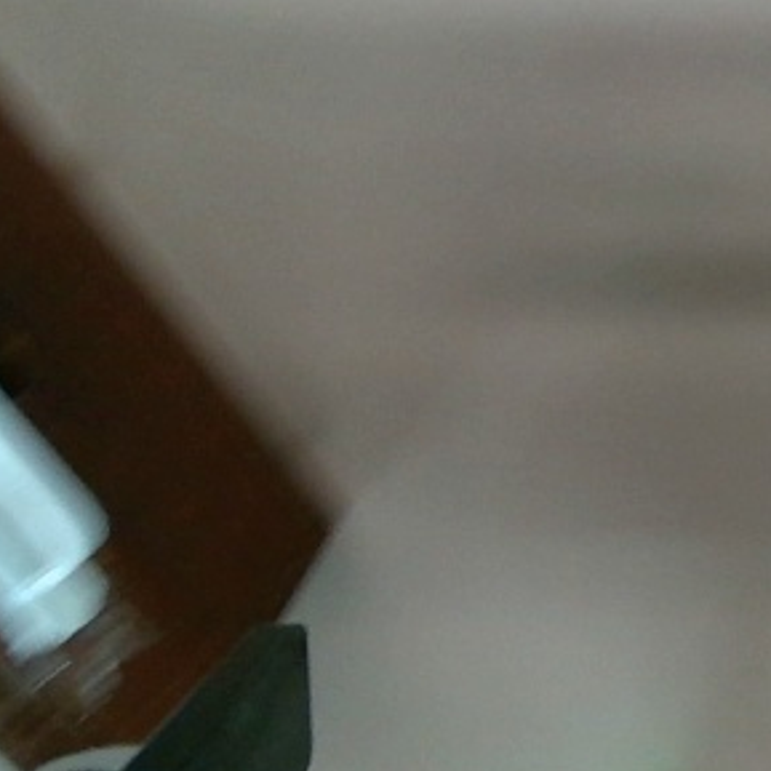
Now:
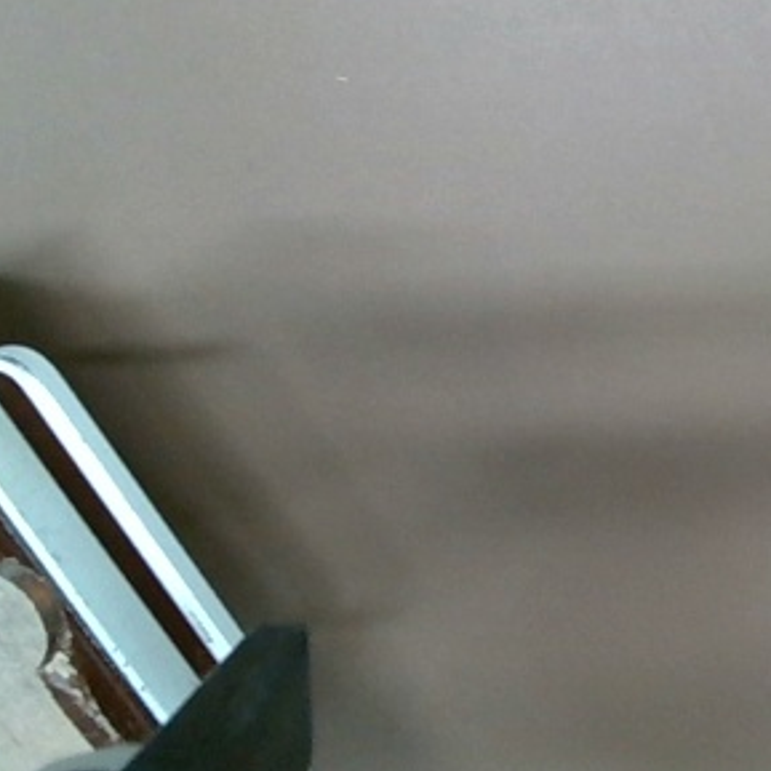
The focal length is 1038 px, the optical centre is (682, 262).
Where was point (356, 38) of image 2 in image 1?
out of view
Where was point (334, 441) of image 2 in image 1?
[411, 174]
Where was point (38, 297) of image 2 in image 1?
out of view
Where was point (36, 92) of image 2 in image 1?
out of view
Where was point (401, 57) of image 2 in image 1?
out of view
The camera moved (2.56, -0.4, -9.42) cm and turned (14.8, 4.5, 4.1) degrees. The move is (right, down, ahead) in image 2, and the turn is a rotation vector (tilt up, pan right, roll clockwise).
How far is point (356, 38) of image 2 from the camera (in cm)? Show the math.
In image 1: out of view, so can't triangulate
Estimated depth ≈ 52.8 cm
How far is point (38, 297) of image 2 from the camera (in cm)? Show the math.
In image 1: out of view, so can't triangulate
Estimated depth ≈ 54.7 cm
